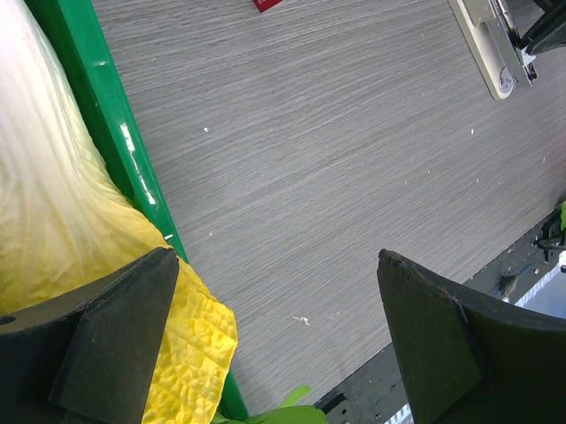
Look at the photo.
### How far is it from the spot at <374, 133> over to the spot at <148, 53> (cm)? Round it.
20

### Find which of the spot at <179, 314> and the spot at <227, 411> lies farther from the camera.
spot at <227, 411>

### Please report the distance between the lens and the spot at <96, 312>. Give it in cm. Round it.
8

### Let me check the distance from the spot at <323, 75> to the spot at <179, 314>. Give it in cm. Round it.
21

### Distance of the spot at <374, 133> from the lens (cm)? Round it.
31

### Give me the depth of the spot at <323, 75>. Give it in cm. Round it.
27

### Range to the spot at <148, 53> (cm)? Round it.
21

